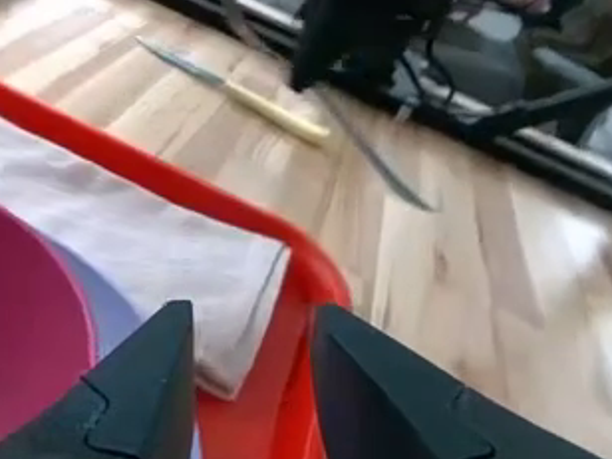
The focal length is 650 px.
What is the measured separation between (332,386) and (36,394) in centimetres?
15.0

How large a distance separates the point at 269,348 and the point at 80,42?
37.0 cm

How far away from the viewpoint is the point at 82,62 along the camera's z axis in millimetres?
537

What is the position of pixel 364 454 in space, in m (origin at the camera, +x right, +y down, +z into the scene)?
(0.007, 0.028, 0.082)

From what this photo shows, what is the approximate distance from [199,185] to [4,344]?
220 millimetres

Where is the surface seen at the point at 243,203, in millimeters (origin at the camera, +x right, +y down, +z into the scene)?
(-42, -17, 425)

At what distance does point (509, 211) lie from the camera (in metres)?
0.672

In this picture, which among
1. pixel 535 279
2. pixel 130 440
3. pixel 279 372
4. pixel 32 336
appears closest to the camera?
pixel 130 440

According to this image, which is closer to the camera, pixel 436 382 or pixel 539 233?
pixel 436 382

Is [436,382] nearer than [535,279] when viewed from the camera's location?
Yes

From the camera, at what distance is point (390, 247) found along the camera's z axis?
512mm

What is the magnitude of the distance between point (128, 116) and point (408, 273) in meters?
0.248

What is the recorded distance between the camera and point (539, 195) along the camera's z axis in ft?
2.440

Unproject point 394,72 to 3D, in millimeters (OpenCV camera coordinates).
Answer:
(100, -183, 774)

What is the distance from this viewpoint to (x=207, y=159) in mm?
498

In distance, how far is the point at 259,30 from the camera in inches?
30.05

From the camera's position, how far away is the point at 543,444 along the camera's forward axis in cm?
6.5

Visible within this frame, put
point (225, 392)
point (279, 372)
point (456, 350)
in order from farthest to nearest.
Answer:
point (456, 350), point (279, 372), point (225, 392)

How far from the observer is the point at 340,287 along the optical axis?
15.59 inches

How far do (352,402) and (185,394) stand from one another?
2.2cm

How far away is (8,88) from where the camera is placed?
41.4cm

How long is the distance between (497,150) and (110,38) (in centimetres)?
45.3

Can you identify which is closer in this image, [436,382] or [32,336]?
[436,382]
